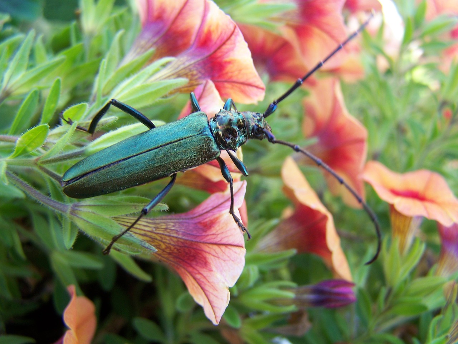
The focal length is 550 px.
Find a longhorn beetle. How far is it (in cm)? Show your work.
Location: (183, 150)
Opposite edges: (62, 178), (366, 24)
Size in the image = sqrt((366 - 62)^2 + (178 - 24)^2) = 341 px
True size: about 5.7 cm
Depth = focal length * true size / size in the image = 550 * 5.7 / 341 = 9.2 cm
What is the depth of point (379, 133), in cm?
12.6
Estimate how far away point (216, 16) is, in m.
0.09
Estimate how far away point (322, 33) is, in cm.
11.2
